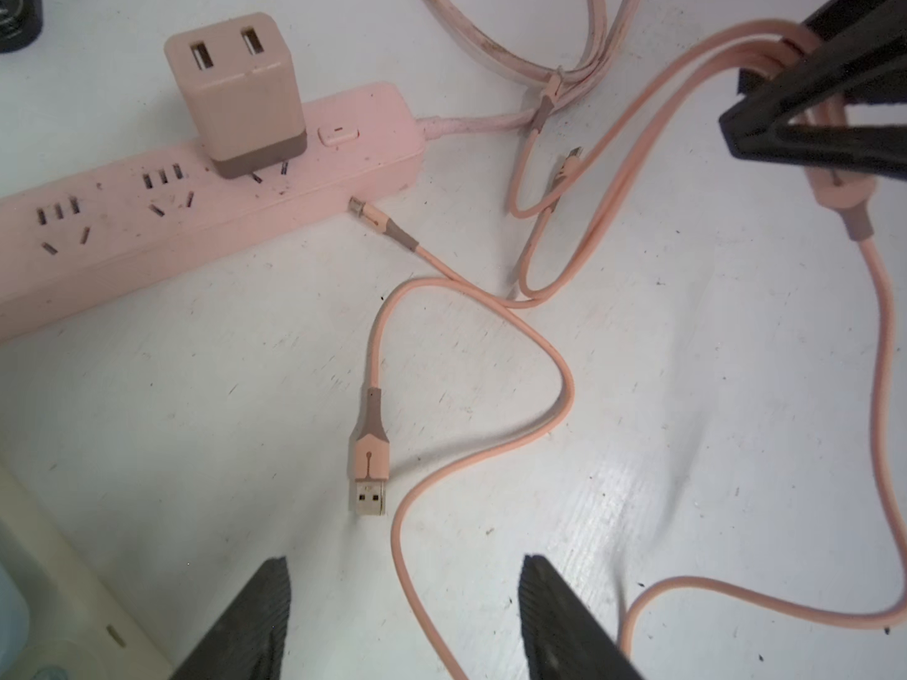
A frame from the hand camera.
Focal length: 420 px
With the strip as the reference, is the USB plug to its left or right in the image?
right
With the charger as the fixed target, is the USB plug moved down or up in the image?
up
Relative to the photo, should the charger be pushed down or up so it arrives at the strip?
down
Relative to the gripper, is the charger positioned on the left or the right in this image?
left
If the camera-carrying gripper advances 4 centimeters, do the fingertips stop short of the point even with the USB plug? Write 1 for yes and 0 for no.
1
